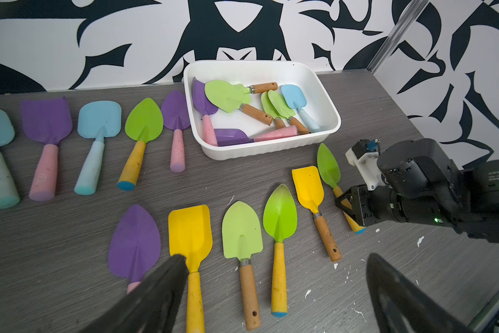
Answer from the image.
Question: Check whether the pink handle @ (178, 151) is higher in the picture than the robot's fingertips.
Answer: Yes

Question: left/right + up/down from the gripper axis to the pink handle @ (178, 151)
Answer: Left: 187 mm; down: 64 mm

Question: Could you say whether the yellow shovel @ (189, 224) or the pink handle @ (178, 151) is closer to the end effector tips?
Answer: The yellow shovel

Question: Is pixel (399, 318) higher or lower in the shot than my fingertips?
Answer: Lower

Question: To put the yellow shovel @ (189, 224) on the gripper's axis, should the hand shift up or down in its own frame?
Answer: Down

